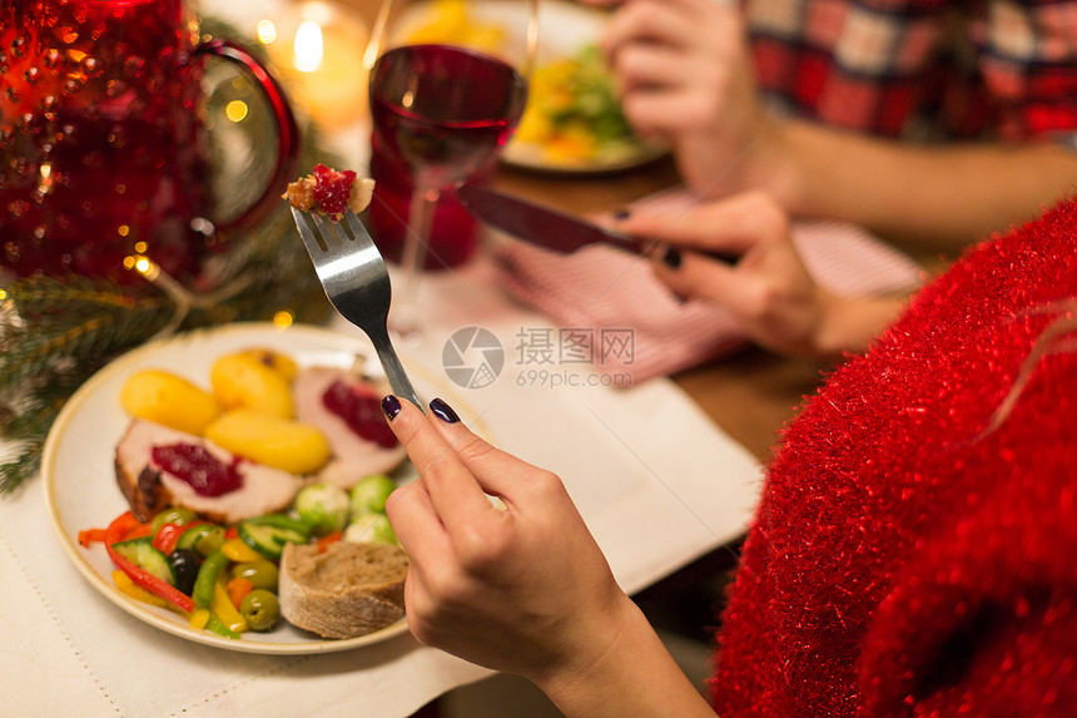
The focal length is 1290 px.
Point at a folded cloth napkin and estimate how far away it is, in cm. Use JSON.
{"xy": [659, 316], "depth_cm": 97.7}
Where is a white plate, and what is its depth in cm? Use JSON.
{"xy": [109, 421], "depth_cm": 77.4}
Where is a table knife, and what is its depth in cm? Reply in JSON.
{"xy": [544, 222], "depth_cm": 86.2}
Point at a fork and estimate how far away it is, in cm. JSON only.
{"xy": [355, 285], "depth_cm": 64.8}
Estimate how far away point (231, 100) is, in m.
1.002
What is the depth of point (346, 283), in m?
0.648
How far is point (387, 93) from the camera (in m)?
0.822
